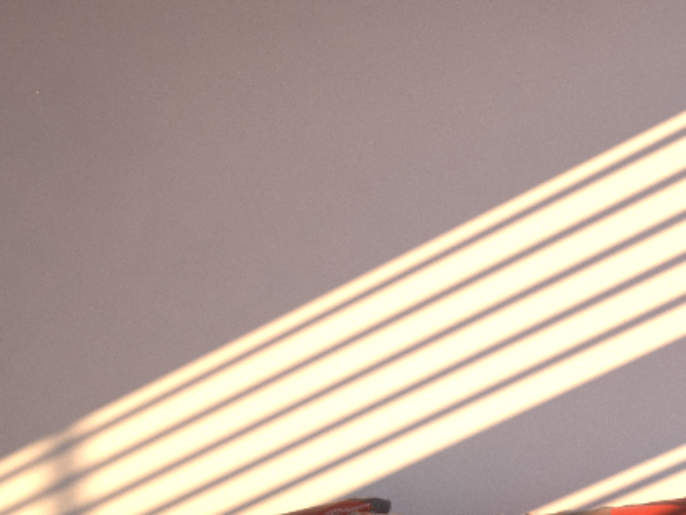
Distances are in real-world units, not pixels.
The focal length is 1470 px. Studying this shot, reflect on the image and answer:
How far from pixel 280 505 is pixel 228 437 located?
17 centimetres

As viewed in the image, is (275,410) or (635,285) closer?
(635,285)

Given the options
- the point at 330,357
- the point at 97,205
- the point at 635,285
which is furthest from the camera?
the point at 97,205

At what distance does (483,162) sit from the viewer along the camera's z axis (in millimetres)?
2727

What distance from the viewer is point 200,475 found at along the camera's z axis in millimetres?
2846

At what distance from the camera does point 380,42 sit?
9.23 feet

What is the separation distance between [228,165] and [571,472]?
0.89m

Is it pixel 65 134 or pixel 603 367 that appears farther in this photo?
pixel 65 134

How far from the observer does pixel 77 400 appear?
2.95 m

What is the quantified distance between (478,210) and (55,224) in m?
0.88

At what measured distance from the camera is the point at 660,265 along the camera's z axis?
2.61m

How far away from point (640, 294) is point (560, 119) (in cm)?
35

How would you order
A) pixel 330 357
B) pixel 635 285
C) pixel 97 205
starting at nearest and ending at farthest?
pixel 635 285, pixel 330 357, pixel 97 205

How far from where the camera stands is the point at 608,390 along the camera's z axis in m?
2.61

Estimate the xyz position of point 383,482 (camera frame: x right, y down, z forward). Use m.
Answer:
(0.08, 0.42, 2.72)

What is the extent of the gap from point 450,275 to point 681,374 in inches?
17.9

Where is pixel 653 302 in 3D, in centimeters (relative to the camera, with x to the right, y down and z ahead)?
(55, 8, 260)

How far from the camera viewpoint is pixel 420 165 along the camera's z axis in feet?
9.07

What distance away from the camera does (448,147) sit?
275 cm

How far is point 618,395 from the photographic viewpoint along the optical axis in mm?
2603

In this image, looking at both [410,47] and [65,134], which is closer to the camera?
[410,47]

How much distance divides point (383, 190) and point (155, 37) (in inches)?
22.5

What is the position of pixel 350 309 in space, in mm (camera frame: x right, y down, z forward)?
(14, 98, 2779)
